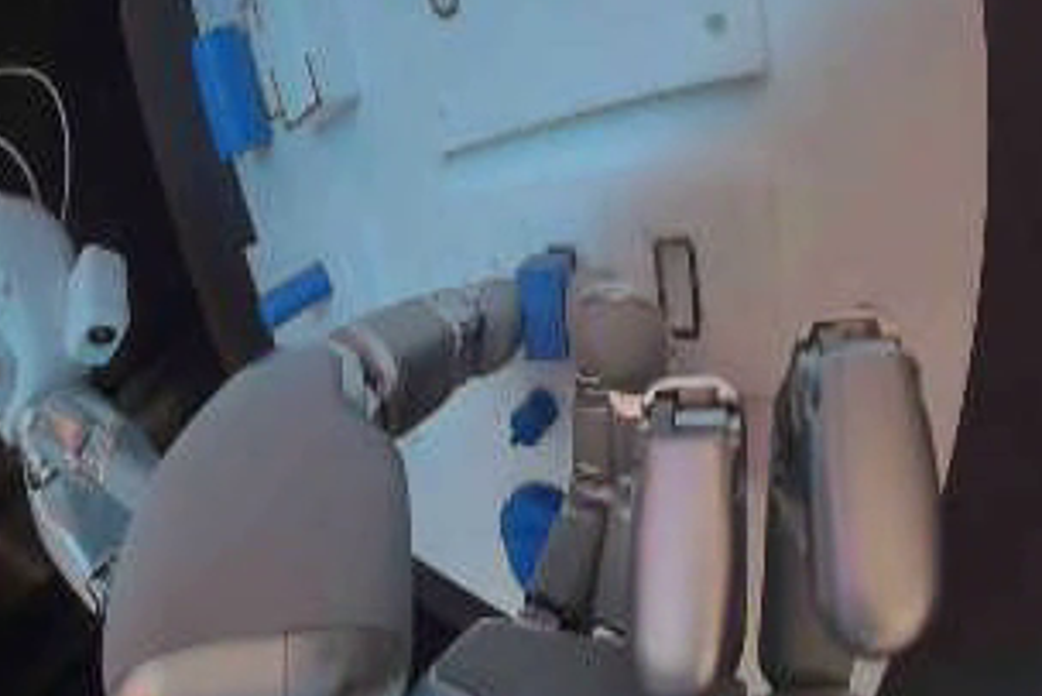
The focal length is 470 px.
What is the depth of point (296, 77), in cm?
17.4
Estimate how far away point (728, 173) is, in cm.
10.3
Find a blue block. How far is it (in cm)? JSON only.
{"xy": [221, 63], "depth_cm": 21.2}
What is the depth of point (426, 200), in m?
0.175
